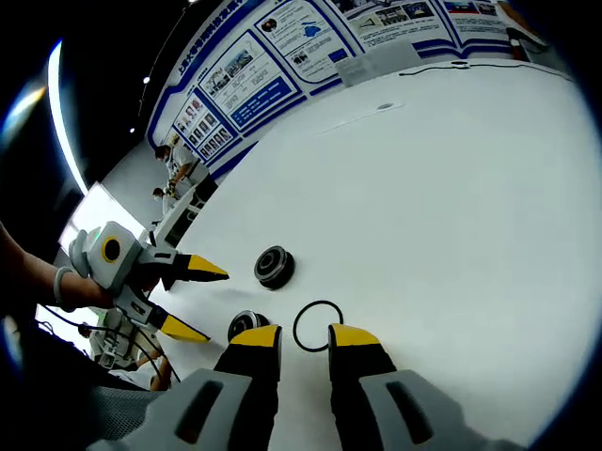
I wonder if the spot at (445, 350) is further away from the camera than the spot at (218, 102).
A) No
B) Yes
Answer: A) No
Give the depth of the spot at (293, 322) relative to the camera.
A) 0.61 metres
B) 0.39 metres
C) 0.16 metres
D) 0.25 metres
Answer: C) 0.16 metres
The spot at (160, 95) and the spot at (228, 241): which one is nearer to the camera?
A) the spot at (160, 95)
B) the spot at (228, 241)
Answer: B) the spot at (228, 241)
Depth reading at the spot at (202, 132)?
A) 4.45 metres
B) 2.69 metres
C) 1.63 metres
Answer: B) 2.69 metres
